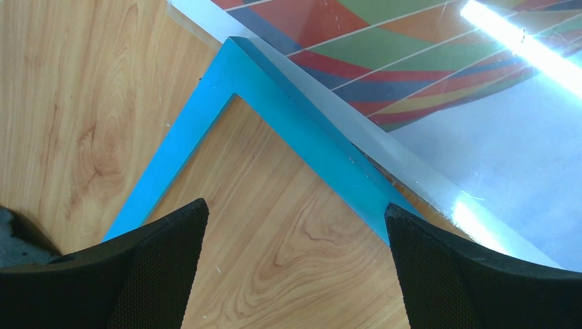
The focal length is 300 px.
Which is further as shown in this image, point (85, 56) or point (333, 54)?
point (85, 56)

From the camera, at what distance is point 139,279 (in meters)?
0.086

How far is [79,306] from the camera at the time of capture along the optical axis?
63mm

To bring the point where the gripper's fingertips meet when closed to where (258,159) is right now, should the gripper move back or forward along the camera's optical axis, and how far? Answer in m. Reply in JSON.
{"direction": "forward", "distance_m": 0.050}

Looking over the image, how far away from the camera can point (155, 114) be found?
218 millimetres

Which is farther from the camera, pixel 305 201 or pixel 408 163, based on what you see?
pixel 305 201

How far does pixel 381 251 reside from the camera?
0.189 m

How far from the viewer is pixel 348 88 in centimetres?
15.8

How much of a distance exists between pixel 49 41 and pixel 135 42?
0.090 metres

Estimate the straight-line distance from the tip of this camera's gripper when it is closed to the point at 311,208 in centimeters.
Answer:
5.0

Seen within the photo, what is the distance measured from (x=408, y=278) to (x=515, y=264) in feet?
0.162

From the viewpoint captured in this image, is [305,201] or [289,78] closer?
[289,78]

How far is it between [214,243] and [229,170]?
70mm

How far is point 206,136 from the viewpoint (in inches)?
8.07

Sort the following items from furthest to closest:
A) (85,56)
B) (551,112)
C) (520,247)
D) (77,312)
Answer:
(85,56) → (520,247) → (551,112) → (77,312)

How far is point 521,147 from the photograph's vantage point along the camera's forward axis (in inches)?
5.50

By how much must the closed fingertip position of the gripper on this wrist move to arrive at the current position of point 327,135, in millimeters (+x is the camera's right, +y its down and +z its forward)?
(17, -35, 5)

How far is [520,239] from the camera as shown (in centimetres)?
15.3

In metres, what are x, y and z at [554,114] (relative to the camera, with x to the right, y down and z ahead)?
(0.116, -0.024, 0.131)

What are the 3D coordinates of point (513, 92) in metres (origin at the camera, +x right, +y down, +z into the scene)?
(0.099, -0.034, 0.134)

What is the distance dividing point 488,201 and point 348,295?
112 mm

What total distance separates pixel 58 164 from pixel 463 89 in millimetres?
339

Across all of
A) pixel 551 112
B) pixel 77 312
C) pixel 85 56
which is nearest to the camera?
pixel 77 312

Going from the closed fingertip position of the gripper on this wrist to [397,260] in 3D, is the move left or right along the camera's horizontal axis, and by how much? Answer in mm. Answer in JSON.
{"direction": "right", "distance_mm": 45}

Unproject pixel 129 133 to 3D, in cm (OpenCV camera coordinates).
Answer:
(-13.3, -2.7, 23.4)

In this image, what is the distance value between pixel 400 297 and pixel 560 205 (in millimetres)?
104

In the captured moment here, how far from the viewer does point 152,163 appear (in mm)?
223
